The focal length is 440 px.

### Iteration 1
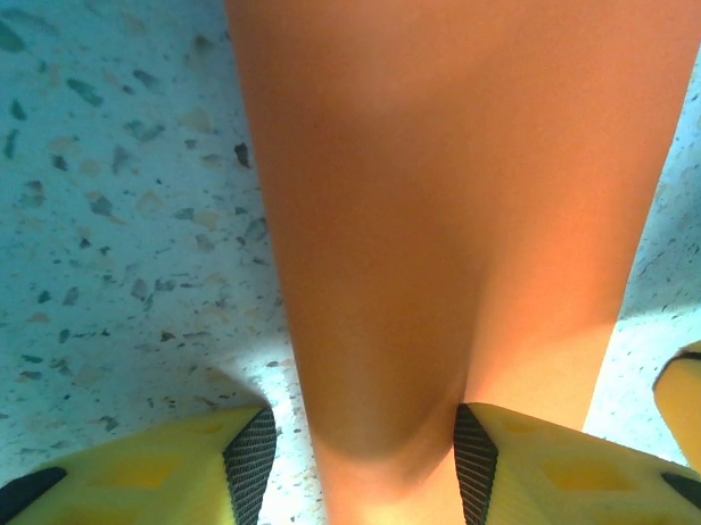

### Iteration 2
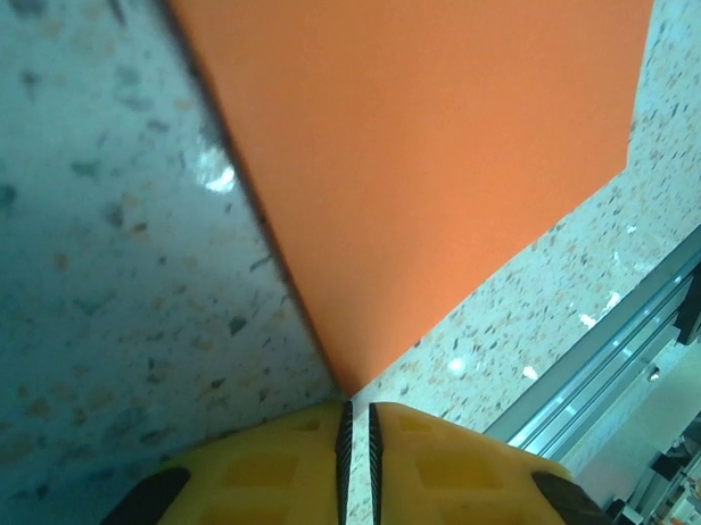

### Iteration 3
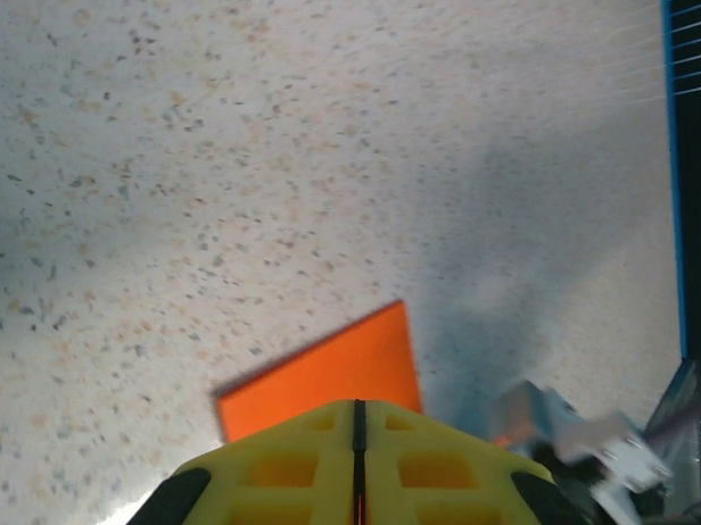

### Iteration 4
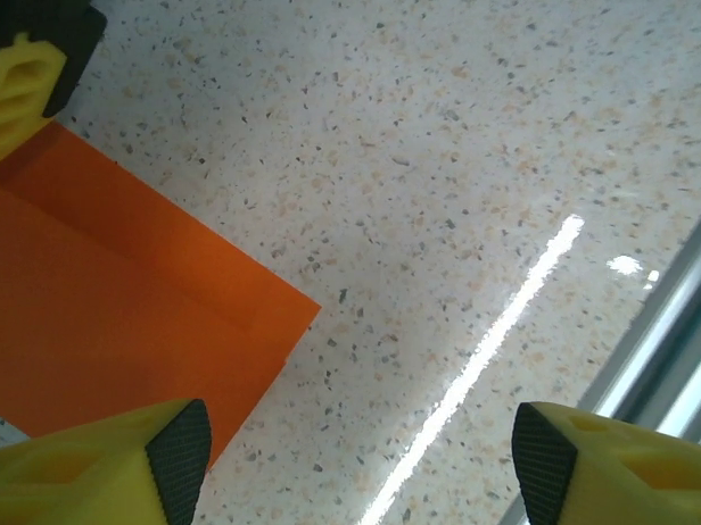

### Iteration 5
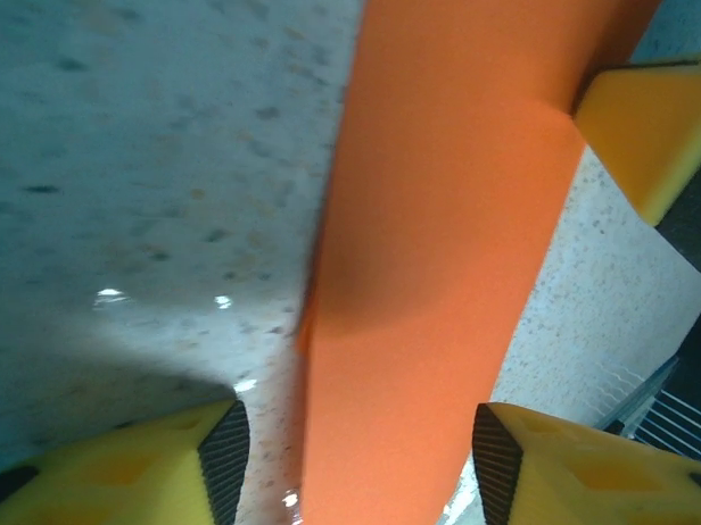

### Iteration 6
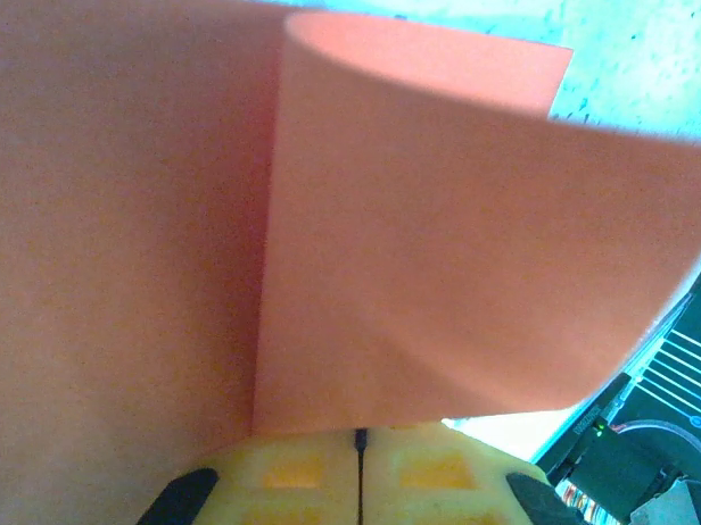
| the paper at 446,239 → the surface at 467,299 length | 1.1 cm |
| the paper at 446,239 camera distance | 6.1 cm |
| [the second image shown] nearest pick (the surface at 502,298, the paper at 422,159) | The paper at 422,159 |
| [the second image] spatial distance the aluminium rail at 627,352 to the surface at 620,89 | 16.9 cm |
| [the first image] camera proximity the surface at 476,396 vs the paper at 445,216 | The paper at 445,216 |
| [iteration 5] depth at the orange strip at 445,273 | 12.0 cm |
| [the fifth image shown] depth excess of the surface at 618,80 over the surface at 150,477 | 4.7 cm |
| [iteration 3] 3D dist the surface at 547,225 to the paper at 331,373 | 20.6 cm |
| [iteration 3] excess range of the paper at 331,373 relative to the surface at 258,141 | 2.6 cm |
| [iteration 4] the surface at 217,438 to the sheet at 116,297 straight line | 6.4 cm |
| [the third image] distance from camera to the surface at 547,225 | 30.9 cm |
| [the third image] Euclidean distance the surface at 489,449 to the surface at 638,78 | 50.0 cm |
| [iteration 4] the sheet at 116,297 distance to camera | 16.3 cm |
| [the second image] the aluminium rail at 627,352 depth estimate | 22.4 cm |
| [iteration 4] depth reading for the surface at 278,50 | 16.6 cm |
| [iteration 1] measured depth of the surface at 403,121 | 6.5 cm |
